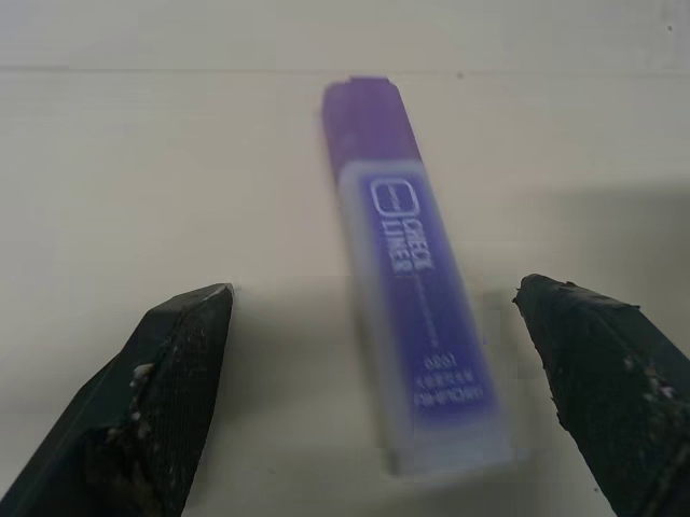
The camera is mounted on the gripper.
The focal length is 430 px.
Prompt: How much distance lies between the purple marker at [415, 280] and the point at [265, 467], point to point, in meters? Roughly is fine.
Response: 0.05

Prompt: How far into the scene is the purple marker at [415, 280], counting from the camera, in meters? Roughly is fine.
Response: 0.09

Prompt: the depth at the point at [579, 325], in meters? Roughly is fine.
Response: 0.08

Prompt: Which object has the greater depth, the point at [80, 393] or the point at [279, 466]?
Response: point at [279, 466]

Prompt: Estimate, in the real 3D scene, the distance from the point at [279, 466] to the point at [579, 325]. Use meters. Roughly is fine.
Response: 0.06

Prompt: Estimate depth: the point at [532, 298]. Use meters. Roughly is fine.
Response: 0.09

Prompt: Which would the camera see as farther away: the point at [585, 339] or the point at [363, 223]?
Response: point at [363, 223]

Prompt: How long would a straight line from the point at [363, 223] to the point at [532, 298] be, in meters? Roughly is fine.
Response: 0.04

